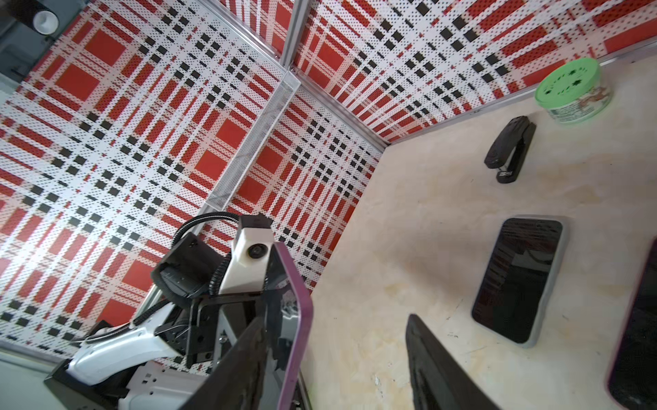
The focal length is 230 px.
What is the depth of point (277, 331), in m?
0.140
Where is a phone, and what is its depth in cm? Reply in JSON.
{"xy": [530, 245], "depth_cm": 29.4}
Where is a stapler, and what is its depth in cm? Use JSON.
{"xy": [514, 138], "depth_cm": 36.5}
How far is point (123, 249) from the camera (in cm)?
65.3
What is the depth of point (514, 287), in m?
0.286
